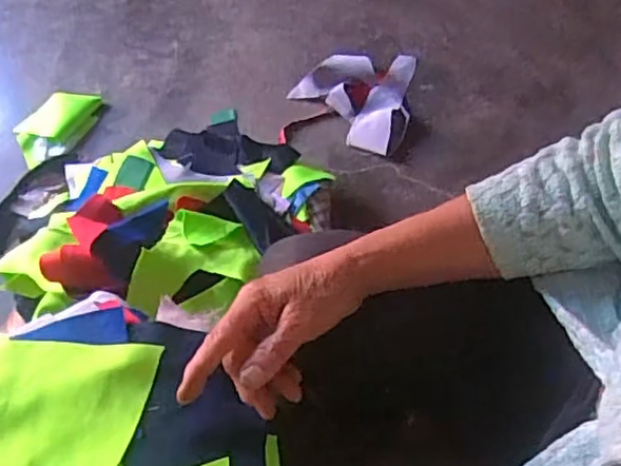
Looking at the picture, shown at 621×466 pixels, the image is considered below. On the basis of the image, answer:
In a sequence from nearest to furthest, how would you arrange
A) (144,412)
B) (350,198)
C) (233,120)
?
1. (144,412)
2. (350,198)
3. (233,120)

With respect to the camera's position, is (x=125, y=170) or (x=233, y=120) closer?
(x=125, y=170)

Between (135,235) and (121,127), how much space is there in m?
0.415

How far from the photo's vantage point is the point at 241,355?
0.456m

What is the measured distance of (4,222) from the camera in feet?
3.724

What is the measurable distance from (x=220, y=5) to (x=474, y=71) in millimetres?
547

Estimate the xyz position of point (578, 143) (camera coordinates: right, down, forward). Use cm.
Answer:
(18.8, -6.2, 45.8)

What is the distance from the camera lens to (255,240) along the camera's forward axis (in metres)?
0.956

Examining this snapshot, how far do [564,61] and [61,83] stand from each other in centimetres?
97.4

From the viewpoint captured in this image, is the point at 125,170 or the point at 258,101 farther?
the point at 258,101

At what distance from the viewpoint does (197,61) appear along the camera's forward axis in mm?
1299

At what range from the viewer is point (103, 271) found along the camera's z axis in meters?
0.855

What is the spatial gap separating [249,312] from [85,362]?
6.04 inches

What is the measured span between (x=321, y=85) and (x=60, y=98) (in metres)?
0.486

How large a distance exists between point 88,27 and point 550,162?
1201 millimetres

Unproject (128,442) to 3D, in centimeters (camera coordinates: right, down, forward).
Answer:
(-13.3, 15.3, 47.5)

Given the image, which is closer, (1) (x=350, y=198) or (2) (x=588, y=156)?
(2) (x=588, y=156)

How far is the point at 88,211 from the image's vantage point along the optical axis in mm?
912

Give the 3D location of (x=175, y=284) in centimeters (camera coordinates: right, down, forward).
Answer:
(-17.4, 6.6, 84.4)

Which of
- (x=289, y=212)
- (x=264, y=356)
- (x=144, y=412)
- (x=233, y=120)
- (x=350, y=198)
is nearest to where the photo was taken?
(x=264, y=356)

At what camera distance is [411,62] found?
1.206 m

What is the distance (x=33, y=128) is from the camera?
4.031ft

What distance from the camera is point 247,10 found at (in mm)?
1366
